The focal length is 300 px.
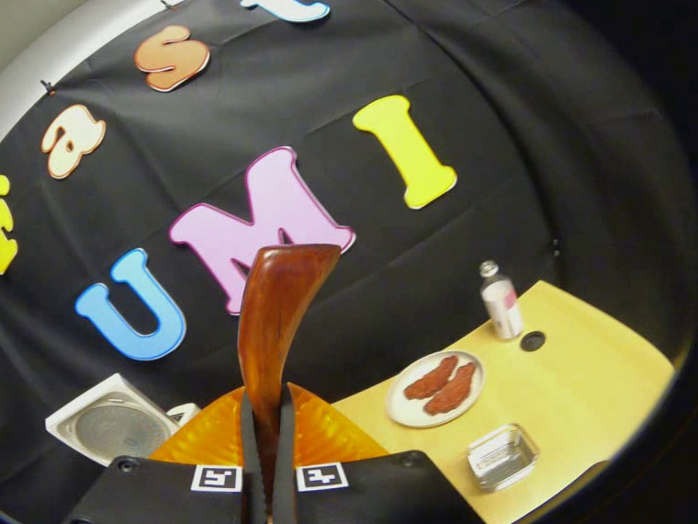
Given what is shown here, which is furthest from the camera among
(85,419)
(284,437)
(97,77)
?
(97,77)

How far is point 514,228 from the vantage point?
2.523ft

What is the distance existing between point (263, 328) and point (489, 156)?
84.1cm

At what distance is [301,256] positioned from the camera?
3.94 inches

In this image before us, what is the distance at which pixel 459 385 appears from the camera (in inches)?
19.89

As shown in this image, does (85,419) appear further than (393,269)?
No

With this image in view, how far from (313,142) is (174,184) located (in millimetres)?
352

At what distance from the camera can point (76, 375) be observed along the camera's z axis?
53.1 centimetres

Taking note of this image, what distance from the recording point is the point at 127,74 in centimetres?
48.7

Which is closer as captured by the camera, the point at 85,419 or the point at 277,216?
the point at 85,419

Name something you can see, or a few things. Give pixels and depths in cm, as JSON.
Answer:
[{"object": "wooden spoon", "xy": [271, 331], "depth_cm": 10.1}]

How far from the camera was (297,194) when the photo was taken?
645mm

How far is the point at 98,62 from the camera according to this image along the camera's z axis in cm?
44.2

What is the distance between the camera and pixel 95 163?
518 millimetres

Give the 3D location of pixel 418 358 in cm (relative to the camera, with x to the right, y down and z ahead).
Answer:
(21.1, 30.1, 78.3)

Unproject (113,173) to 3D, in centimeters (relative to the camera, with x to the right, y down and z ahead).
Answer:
(-57.8, -26.4, 53.8)

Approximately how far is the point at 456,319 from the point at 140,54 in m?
1.263

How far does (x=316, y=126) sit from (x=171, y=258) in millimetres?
505
